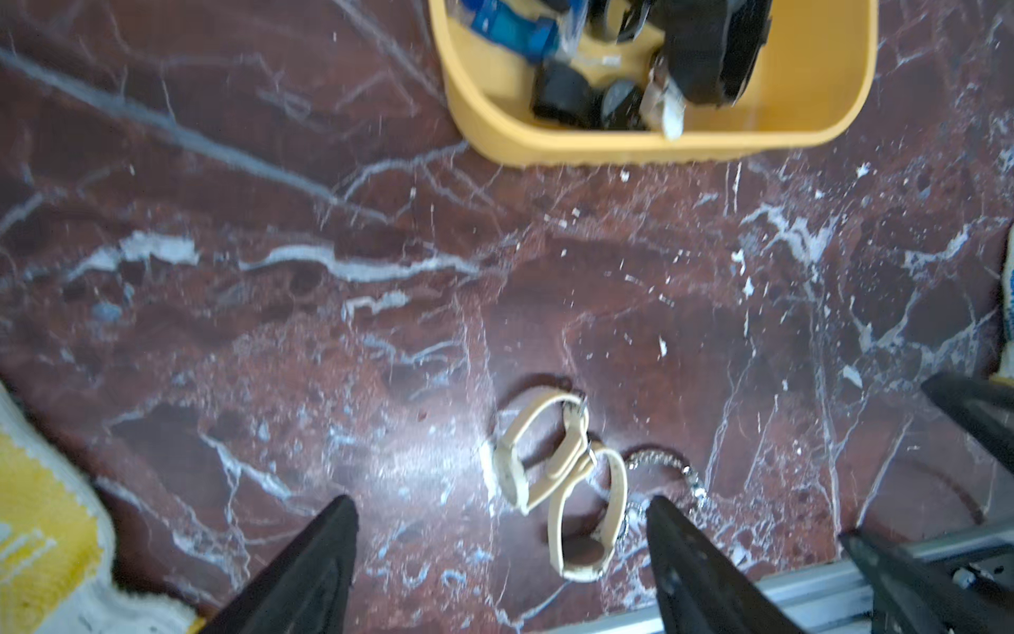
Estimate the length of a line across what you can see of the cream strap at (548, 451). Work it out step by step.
Actual span ≈ 4.5 cm
Endpoints: (511, 424), (571, 468)
Span in pixels = √((571 - 511)² + (468 - 424)²) = 74 px
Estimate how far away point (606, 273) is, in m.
0.237
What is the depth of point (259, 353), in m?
0.190
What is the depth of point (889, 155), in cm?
29.5
